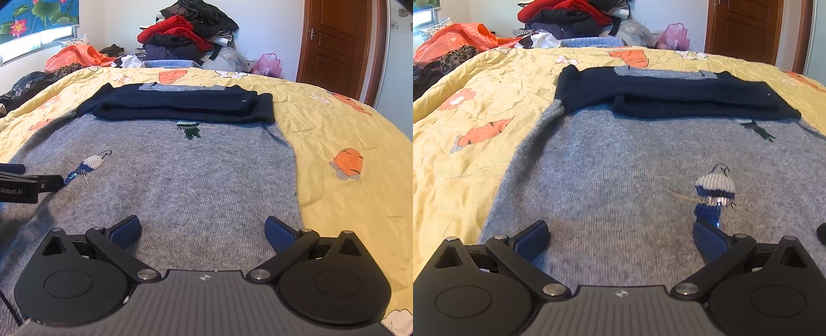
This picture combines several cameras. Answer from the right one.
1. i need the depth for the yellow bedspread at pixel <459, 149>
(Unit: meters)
0.217 meters
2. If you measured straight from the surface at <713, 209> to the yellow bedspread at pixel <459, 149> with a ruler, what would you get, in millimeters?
273 millimeters
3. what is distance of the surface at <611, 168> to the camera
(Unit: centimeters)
18.9 centimeters
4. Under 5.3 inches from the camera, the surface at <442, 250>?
Yep
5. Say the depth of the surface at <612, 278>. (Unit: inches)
4.6 inches
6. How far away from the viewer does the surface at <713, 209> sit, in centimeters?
15.3 centimeters
